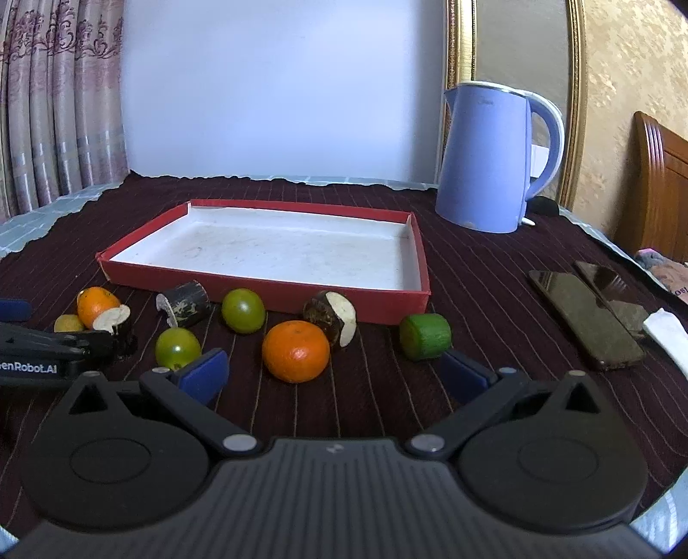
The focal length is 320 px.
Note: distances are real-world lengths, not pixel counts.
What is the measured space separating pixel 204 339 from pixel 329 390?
0.10 metres

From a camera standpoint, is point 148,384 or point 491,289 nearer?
point 148,384

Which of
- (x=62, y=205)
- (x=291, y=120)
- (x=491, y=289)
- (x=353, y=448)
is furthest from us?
(x=291, y=120)

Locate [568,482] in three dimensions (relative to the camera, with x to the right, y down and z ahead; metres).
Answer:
(0.042, 0.037, 0.036)

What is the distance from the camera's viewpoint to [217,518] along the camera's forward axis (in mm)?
36

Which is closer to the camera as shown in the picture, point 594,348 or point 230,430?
point 230,430

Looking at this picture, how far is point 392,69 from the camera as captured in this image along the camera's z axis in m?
0.76

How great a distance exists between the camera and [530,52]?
21.97 inches

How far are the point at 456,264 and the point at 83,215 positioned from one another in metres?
0.65

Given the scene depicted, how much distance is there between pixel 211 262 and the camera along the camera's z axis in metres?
0.33

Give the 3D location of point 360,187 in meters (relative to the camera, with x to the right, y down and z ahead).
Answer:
(0.054, -0.169, 0.613)

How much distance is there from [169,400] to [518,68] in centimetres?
91.8

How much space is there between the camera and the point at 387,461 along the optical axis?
0.05 meters

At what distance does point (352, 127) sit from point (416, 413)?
2.812 feet

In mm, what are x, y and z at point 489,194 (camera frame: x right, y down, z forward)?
(231, -117, 426)

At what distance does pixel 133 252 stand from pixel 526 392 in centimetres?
37.7

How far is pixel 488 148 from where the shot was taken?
403mm

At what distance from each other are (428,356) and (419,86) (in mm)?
823

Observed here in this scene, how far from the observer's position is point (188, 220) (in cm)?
41.6

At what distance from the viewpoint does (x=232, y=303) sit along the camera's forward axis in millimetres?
220

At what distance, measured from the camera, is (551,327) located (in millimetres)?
234

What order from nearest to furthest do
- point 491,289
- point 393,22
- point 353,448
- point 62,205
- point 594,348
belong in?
point 353,448 → point 594,348 → point 491,289 → point 62,205 → point 393,22

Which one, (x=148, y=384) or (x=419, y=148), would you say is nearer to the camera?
(x=148, y=384)
